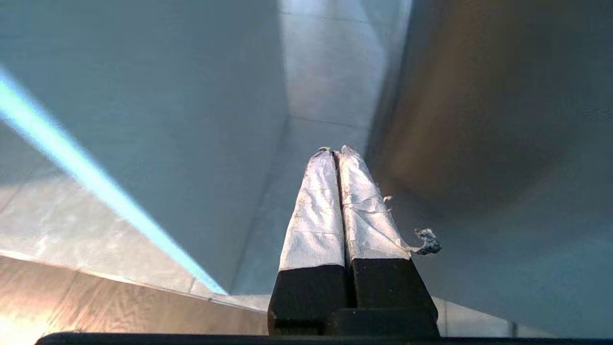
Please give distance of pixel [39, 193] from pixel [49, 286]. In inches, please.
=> around 11.9 inches
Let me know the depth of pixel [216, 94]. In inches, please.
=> around 19.5 inches
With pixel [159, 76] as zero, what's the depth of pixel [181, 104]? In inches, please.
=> around 2.1 inches
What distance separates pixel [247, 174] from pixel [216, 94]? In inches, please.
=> around 10.4 inches
